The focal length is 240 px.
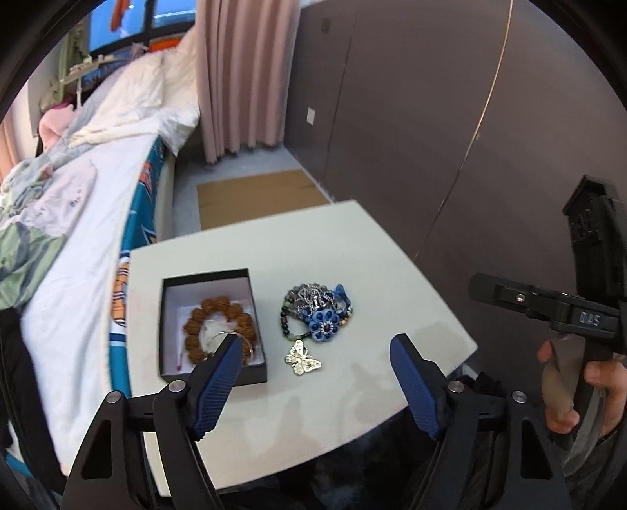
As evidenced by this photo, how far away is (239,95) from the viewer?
118.5 cm

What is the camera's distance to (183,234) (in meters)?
0.989

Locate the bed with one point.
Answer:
(77, 234)

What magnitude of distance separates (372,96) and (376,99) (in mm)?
33

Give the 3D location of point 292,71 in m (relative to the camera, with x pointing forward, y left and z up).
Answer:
(1.258, 0.163, 1.421)

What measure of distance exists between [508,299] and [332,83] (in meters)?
1.293

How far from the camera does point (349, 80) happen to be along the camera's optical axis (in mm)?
843

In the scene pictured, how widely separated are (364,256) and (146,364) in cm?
35.0

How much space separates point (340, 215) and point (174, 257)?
30.3 cm

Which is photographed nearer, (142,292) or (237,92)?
(142,292)

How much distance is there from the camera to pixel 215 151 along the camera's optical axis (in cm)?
130.4

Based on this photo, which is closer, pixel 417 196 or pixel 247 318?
pixel 247 318

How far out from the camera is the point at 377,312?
31.7 cm

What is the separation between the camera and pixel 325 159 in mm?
1231

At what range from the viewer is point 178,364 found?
0.225 meters

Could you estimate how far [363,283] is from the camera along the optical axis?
34.8cm

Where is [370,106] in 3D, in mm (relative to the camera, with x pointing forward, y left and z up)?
(800, -228, 678)

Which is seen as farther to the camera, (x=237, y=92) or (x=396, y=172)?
(x=237, y=92)
